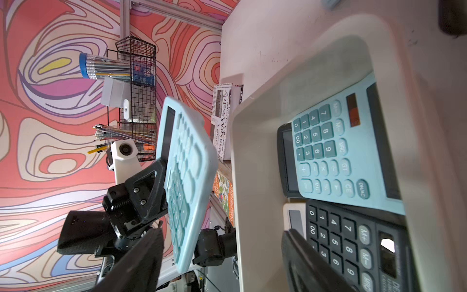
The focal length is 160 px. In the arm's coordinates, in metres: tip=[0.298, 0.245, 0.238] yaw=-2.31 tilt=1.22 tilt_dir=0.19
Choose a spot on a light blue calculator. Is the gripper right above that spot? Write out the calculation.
Light blue calculator: pixel (344, 164)
Spot straight below the gripper: (378, 211)
Offset right in the picture ≈ -0.023 m
Offset up in the picture ≈ 0.044 m
Picture right, in the arm's axes = (cos(yaw), sin(yaw)) = (cos(-2.31), sin(-2.31)) = (-0.674, -0.739)
Picture up, in the arm's axes = (-sin(yaw), cos(yaw)) = (0.739, -0.674)
Move = offset right × picture right + offset up × picture up = -0.023 × (-0.674, -0.739) + 0.044 × (0.739, -0.674) = (0.048, -0.013) m
Target = tip + move = (0.298, 0.245) + (0.048, -0.013) = (0.346, 0.232) m
Distance to move = √(0.048² + (-0.013)²) = 0.050 m
Lined up (within 0.02 m)? 0.050 ≥ 0.02, so no
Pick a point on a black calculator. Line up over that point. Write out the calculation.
Black calculator: pixel (363, 245)
Spot straight below the gripper: (378, 211)
Offset right in the picture ≈ -0.014 m
Offset up in the picture ≈ -0.034 m
Picture right, in the arm's axes = (cos(yaw), sin(yaw)) = (cos(-2.31), sin(-2.31)) = (-0.674, -0.739)
Picture up, in the arm's axes = (-sin(yaw), cos(yaw)) = (0.739, -0.674)
Move = offset right × picture right + offset up × picture up = -0.014 × (-0.674, -0.739) + (-0.034) × (0.739, -0.674) = (-0.016, 0.033) m
Target = tip + move = (0.298, 0.245) + (-0.016, 0.033) = (0.282, 0.278) m
Distance to move = √((-0.016)² + 0.033²) = 0.037 m
Lined up to begin with (within 0.02 m)? 0.037 ≥ 0.02, so no
